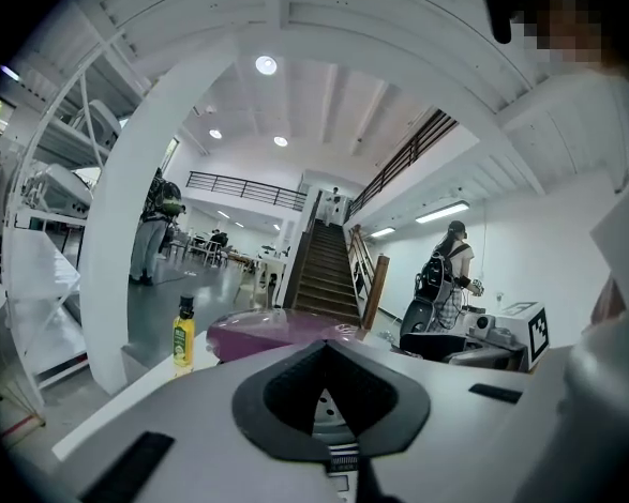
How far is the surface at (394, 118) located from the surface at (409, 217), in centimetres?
Estimated: 373.9 centimetres.

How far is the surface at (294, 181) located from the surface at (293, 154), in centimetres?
Estimated: 128.8 centimetres.

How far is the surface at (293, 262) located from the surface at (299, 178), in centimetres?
Estimated: 555.1 centimetres.

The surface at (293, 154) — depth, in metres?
Close to 6.715 metres.

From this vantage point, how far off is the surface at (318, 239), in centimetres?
507.1 centimetres from the camera.

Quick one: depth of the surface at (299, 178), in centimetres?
Estimated at 683.3 centimetres.

